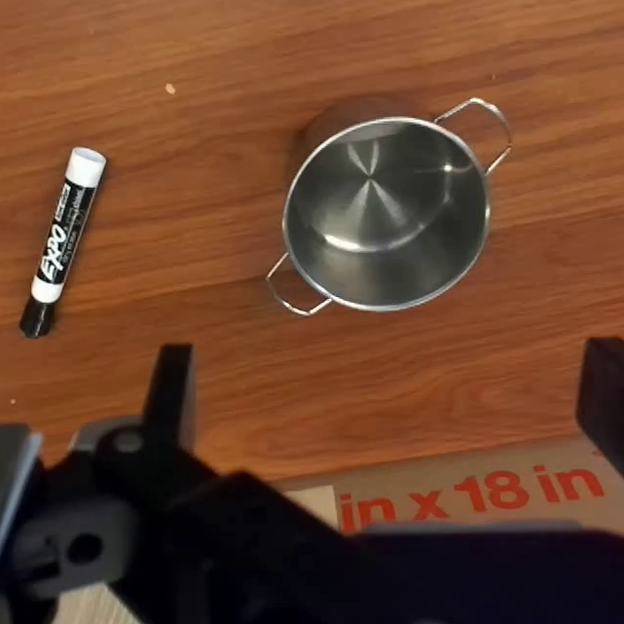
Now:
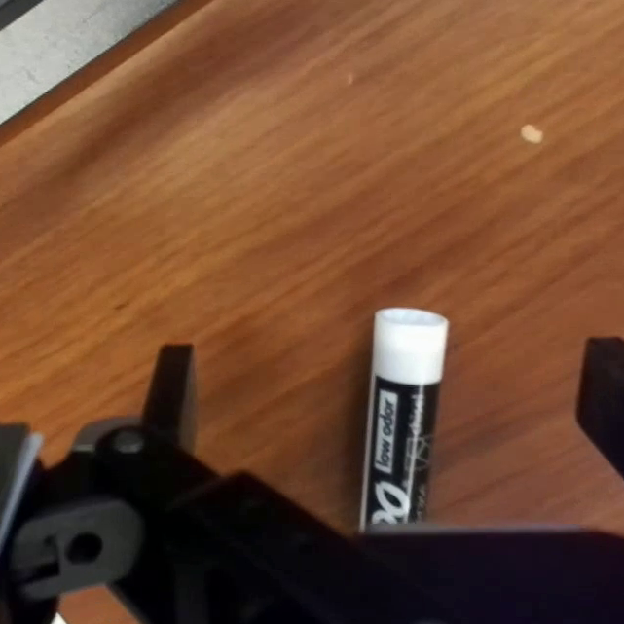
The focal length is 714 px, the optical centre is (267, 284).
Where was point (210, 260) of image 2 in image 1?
[4, 95]
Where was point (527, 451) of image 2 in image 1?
[136, 236]
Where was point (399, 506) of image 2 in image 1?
[60, 237]
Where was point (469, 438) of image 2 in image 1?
[111, 222]
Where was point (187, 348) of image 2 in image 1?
on the gripper
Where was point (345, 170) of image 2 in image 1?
[79, 74]
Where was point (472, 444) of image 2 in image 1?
[112, 225]
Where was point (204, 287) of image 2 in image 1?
out of view
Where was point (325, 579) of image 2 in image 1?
on the gripper
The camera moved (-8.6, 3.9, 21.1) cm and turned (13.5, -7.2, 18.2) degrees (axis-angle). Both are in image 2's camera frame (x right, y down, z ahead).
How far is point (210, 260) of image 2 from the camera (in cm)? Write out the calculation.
In image 1: (4, 95)
Lens distortion: small
With the camera's turn undone = (4, 95) rotated by (-13.5, 7.2, -18.2) degrees = (88, 340)
Shift in x = 88 - 210 = -122 px
Pixels from centre = 88 - 267 = -179 px
Depth = (focal length · move right - pixels from centre · move ahead) / shift = (714 · (-8.6) - (-179) · 21.1) / (-122) = (-6140.4 - (-3776.9)) / (-122) = -2363.5 / (-122) = 19.4 cm
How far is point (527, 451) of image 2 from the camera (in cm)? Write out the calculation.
In image 1: (136, 236)
Lens distortion: small
With the camera's turn undone = (136, 236) rotated by (-13.5, 7.2, -18.2) degrees = (243, 432)
Shift in x = 243 - 527 = -284 px
Pixels from centre = 243 - 267 = -24 px
Depth = (focal length · move right - pixels from centre · move ahead) / shift = (714 · (-8.6) - (-24) · 21.1) / (-284) = (-6140.4 - (-506.4)) / (-284) = -5634 / (-284) = 19.8 cm
